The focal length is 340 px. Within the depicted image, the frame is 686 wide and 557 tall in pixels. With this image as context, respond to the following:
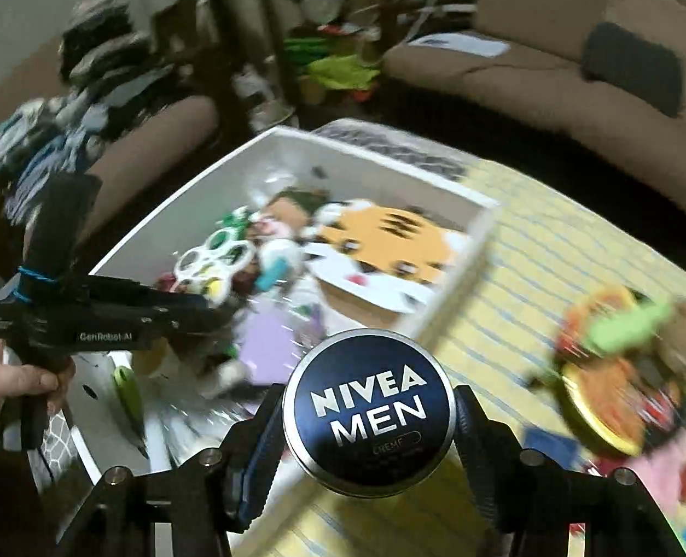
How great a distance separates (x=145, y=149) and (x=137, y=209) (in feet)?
0.557

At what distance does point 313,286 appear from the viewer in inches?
14.61

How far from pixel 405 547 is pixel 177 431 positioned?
233 mm

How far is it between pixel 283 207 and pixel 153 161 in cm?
64.6

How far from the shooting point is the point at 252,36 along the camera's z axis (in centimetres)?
124.0

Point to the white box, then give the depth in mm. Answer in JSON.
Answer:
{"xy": [284, 142], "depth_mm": 418}

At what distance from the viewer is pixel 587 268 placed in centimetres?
32.5

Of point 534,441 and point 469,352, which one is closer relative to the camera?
point 534,441

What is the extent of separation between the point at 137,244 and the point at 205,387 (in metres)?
0.188

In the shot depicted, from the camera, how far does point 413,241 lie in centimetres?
31.1

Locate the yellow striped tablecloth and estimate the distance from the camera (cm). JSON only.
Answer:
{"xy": [535, 259], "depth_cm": 34.6}

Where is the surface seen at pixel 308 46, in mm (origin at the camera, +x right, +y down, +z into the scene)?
(-187, -1131, 1358)

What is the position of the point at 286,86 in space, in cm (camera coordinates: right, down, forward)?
(-25.5, -82.8, 127.5)

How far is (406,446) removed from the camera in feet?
0.309

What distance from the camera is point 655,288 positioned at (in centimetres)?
28.7

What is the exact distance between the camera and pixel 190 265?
378mm

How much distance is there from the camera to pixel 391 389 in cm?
10.5

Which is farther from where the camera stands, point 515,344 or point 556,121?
point 556,121

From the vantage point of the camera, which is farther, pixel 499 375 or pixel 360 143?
pixel 360 143
